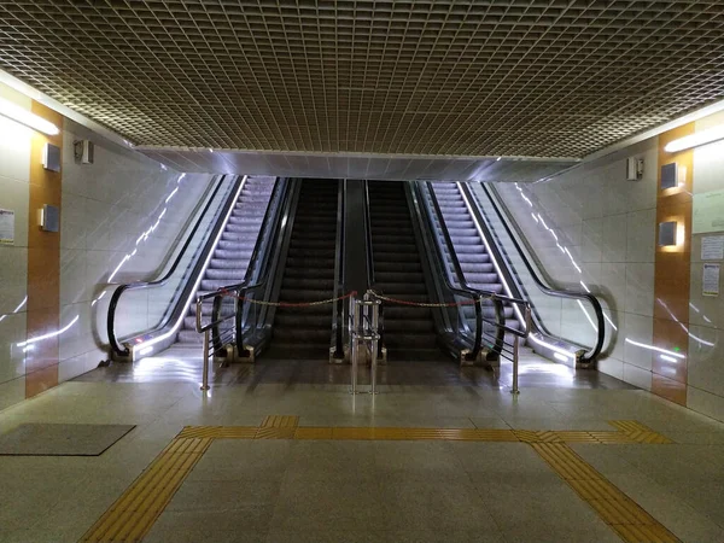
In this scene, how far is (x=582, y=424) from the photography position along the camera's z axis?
4.14 m

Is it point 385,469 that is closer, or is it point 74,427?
point 385,469

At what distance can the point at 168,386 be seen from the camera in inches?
199

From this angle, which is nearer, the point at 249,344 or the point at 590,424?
the point at 590,424

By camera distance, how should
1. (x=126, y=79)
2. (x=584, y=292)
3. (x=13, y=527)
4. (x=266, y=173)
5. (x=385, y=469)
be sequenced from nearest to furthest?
(x=13, y=527) < (x=385, y=469) < (x=126, y=79) < (x=584, y=292) < (x=266, y=173)

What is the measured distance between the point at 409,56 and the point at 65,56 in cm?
249

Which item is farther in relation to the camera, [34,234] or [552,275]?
[552,275]

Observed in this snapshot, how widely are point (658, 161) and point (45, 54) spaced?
5.80 m

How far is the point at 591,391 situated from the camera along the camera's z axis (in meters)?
5.20

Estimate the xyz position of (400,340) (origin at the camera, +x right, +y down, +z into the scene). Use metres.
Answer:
(0.60, 1.10, 7.41)

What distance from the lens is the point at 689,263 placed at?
4.59 meters

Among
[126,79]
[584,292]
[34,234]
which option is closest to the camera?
[126,79]

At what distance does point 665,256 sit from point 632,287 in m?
0.64

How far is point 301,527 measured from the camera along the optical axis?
2.44 m

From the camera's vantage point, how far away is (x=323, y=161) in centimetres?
658

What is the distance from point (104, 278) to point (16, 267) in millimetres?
1572

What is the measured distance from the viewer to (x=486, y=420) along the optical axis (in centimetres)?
418

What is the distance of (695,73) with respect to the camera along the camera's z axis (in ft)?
11.3

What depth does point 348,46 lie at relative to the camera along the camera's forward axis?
3189 millimetres

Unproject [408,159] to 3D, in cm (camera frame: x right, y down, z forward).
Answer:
(64, -155, 648)

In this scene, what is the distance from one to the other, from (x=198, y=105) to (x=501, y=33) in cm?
283

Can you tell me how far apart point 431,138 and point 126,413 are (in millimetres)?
4268

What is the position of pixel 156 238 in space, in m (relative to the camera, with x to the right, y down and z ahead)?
(-3.32, -0.54, 7.55)
